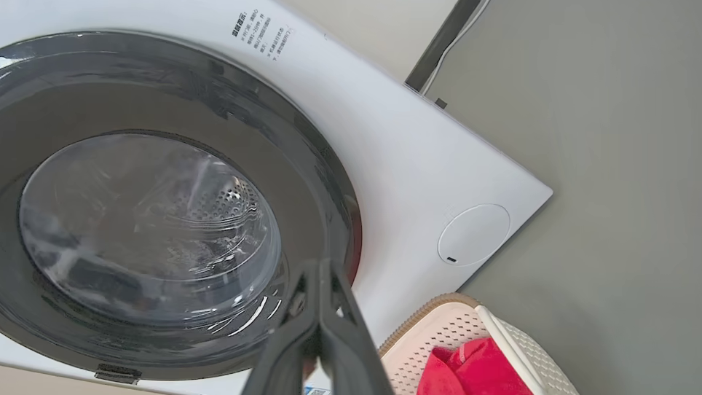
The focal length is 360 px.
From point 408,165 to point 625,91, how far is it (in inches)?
15.84

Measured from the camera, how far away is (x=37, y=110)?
0.31m

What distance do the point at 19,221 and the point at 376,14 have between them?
914 millimetres

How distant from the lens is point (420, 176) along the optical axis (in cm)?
48.6

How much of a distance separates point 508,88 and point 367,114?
0.55 m

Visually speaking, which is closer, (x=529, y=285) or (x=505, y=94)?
(x=529, y=285)

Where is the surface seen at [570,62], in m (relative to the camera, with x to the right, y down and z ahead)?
(0.413, -0.253, 0.735)

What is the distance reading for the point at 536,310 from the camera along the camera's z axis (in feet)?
1.80

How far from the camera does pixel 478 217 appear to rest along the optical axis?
548 mm

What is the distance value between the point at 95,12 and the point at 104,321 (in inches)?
16.06

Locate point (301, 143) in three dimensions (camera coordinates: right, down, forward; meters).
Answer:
(-0.054, -0.058, 0.394)

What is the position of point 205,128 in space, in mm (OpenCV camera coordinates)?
(-149, -71, 364)

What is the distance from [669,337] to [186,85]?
588 mm

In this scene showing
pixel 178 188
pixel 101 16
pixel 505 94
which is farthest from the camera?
pixel 505 94

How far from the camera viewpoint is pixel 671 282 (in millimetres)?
436

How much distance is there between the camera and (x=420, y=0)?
1010 mm

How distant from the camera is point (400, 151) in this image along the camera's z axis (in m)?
0.46

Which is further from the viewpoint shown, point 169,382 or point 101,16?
point 169,382

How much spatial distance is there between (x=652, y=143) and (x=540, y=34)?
15.99 inches

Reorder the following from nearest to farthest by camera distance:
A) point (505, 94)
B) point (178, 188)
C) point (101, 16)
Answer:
point (101, 16) → point (178, 188) → point (505, 94)

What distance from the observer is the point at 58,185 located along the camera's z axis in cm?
37.7

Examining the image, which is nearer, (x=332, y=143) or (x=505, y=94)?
(x=332, y=143)

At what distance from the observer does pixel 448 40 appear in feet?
3.54
